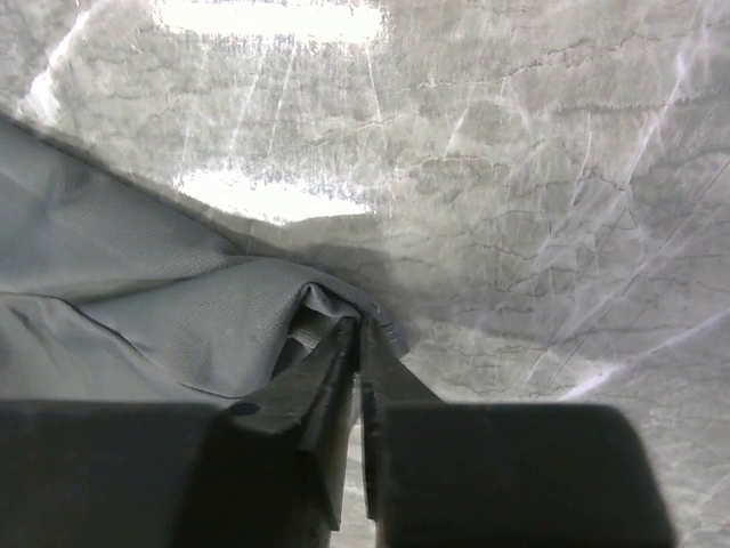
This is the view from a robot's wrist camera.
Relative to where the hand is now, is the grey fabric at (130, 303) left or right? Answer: left
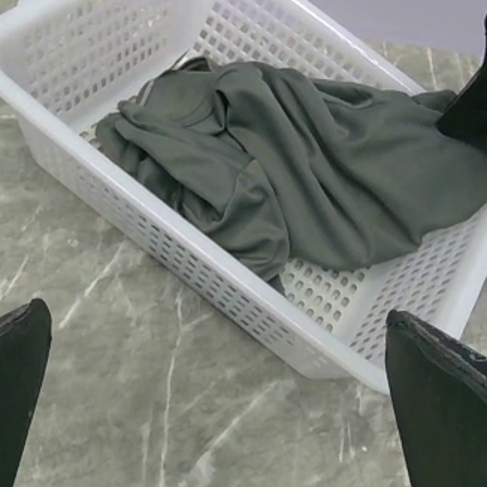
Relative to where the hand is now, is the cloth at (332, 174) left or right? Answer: right
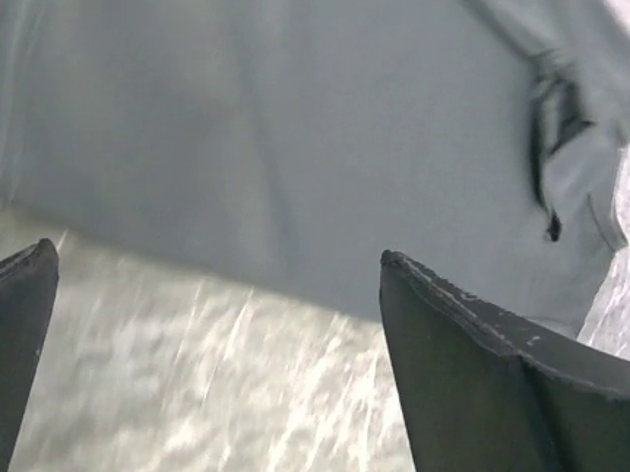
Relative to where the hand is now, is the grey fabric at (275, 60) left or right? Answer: right
